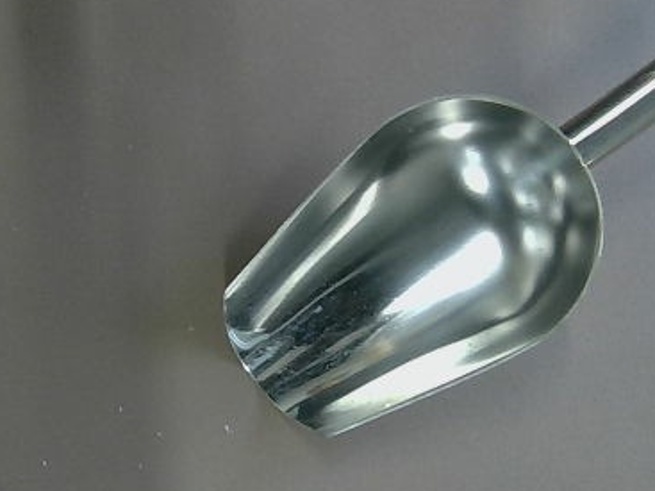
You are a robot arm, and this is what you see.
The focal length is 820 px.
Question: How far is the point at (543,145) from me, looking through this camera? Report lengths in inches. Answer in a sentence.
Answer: The distance between the lens and the point at (543,145) is 11.8 inches.

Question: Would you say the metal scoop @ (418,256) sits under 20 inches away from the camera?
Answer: yes

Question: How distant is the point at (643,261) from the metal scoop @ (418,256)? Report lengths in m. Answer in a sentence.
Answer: The metal scoop @ (418,256) and the point at (643,261) sit about 0.099 metres from each other.

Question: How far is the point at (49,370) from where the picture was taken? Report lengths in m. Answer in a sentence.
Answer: The point at (49,370) appears at a camera distance of 0.327 metres.

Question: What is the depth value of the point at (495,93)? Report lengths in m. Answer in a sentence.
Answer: From where the picture was taken, the point at (495,93) is about 0.344 metres away.

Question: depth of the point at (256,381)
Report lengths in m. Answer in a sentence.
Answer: The point at (256,381) lies at roughly 0.330 metres from the camera.

